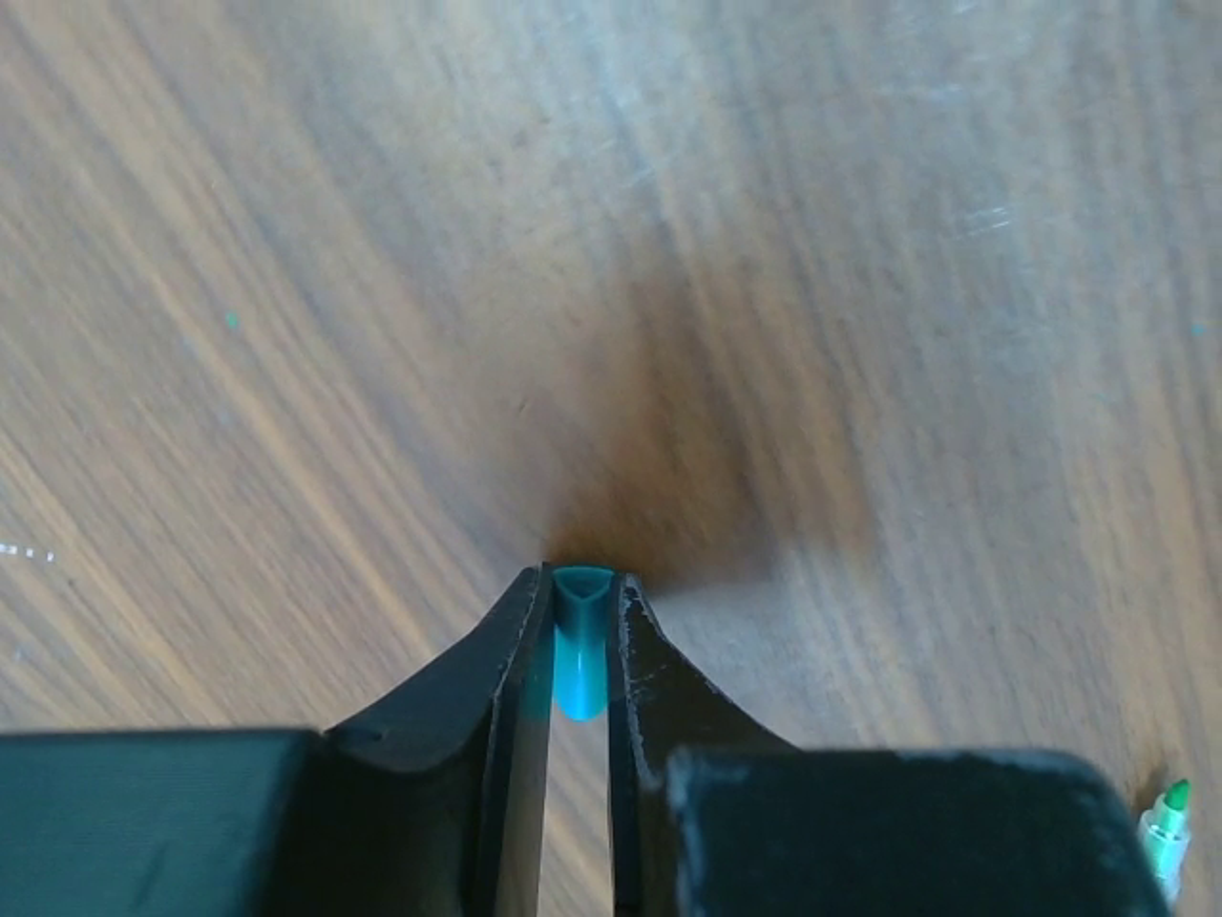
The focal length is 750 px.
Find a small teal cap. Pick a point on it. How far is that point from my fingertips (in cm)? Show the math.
Where the fingertips would meet: at (581, 587), depth ≈ 14.8 cm
Small teal cap: at (581, 660), depth ≈ 13.7 cm
Ahead = object depth - fingertip depth = 13.7 - 14.8 = -1.1 cm
Right of the fingertips ≈ 0.0 cm
Down from the fingertips ≈ 1.2 cm
Total distance = sqrt(ahead^2 + right^2 + down^2) = sqrt((-1.1)^2 + 0.0^2 + 1.2^2) = 1.6 cm
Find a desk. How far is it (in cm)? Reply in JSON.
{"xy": [802, 287], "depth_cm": 12.0}
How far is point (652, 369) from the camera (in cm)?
13.1
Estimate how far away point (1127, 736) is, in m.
0.144
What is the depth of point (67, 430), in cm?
16.0
